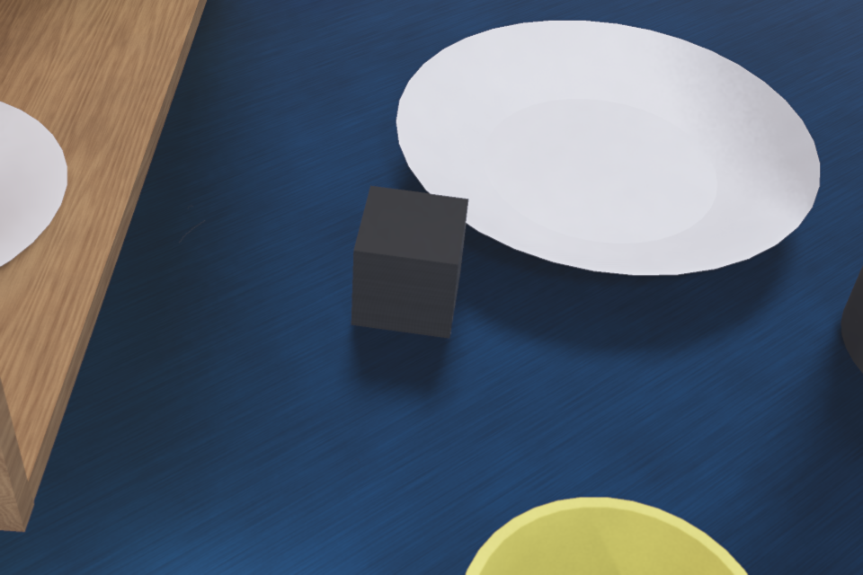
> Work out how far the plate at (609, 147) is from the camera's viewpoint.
Roughly 58.0 cm.
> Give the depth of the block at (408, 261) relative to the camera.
Roughly 45.9 cm from the viewpoint.
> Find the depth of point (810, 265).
It's 53.3 cm away.
